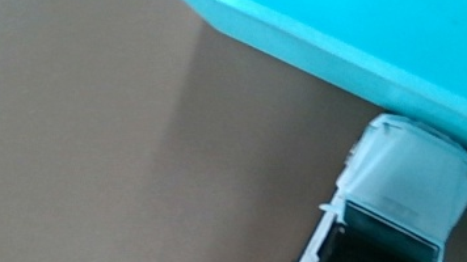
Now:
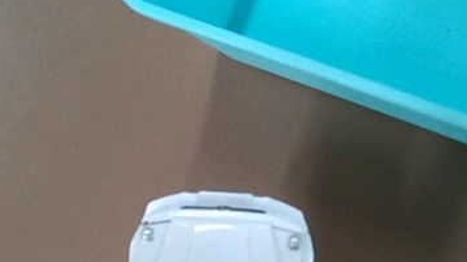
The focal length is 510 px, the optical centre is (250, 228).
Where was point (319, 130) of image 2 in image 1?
[305, 115]
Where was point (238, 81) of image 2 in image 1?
[220, 54]
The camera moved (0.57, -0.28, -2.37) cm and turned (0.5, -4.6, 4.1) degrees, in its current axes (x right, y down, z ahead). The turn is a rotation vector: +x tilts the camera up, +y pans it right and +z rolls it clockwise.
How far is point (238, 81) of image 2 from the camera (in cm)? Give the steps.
Match in image 1: (220, 54)
Lens distortion: small
With the camera's turn undone = (220, 54) rotated by (-0.5, 4.6, -4.1) degrees = (249, 60)
Parallax in y = 60 - 81 = -21 px
Pixels from centre = 60 - 228 = -168 px
Depth = (focal length · move down - pixels from centre · move ahead) / parallax = (510 · (-0.28) - (-168) · (-2.37)) / (-21) = (-142.8 - 398.16) / (-21) = -540.96 / (-21) = 25.8 cm
